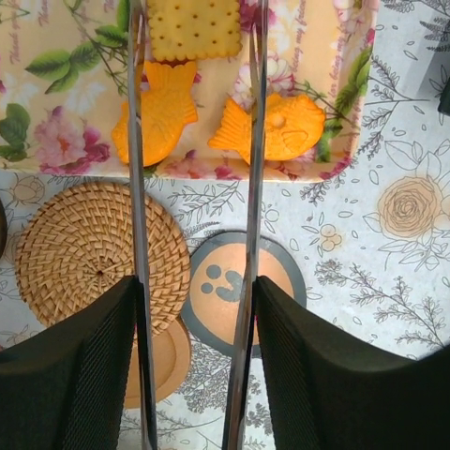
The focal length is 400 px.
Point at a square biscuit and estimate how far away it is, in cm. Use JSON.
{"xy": [194, 27], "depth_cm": 20.2}
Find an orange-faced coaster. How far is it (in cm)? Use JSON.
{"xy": [211, 305], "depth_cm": 26.5}
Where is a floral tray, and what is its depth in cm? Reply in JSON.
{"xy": [39, 47], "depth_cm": 21.6}
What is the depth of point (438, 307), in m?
0.268
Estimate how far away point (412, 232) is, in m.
0.252
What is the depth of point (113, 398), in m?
0.102
